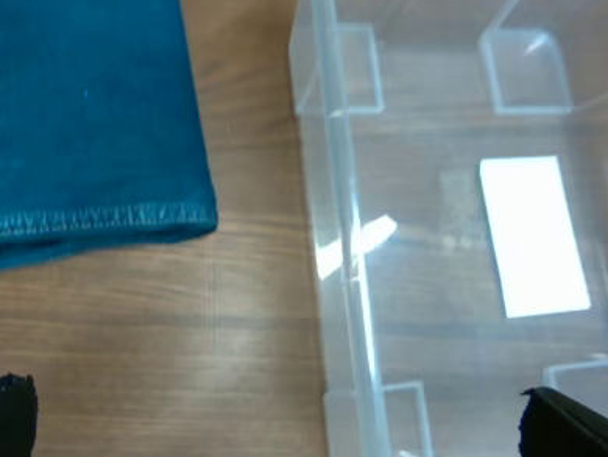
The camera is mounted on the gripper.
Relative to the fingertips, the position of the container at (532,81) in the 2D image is higher.
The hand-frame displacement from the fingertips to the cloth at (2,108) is 16.2 cm left, 0.4 cm up and 22.6 cm forward.
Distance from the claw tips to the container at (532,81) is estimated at 43.3 cm.
